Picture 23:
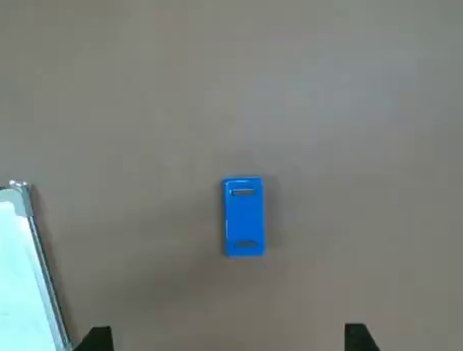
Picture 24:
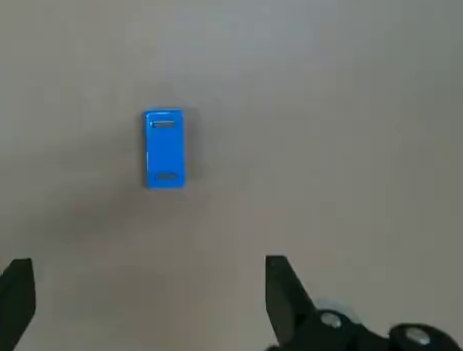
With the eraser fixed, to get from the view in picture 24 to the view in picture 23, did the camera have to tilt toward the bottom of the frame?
No.
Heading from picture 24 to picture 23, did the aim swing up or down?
Up.
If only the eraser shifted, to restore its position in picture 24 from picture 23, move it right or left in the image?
Left.
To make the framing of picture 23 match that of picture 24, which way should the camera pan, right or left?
Right.
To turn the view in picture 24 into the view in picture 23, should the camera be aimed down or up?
Up.
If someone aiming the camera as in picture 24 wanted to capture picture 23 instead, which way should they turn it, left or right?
Left.
